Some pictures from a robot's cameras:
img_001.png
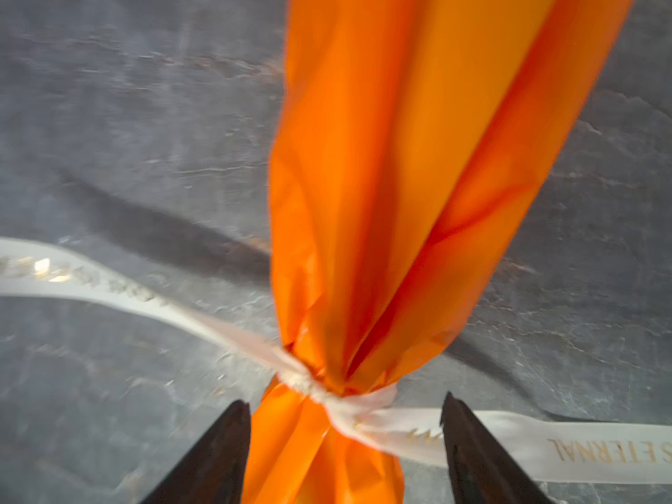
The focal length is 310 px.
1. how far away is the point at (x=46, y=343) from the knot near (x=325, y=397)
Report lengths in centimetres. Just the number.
20.4
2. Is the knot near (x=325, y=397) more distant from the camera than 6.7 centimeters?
Yes
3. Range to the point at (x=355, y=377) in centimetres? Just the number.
12.3
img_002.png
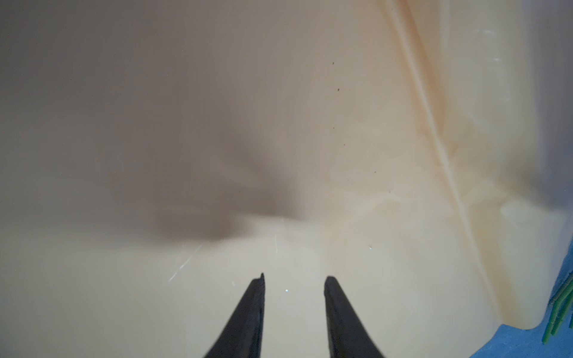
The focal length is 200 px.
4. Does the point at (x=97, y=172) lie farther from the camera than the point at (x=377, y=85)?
No
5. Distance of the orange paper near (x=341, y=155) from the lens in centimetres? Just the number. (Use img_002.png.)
12.5
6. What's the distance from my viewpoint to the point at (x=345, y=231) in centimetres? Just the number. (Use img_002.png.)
14.0
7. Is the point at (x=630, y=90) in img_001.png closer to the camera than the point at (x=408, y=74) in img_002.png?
No
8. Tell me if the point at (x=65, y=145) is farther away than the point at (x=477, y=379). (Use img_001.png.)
Yes
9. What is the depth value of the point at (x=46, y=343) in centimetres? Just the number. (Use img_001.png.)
21.0
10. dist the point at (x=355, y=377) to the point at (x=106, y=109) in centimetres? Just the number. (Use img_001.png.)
21.7
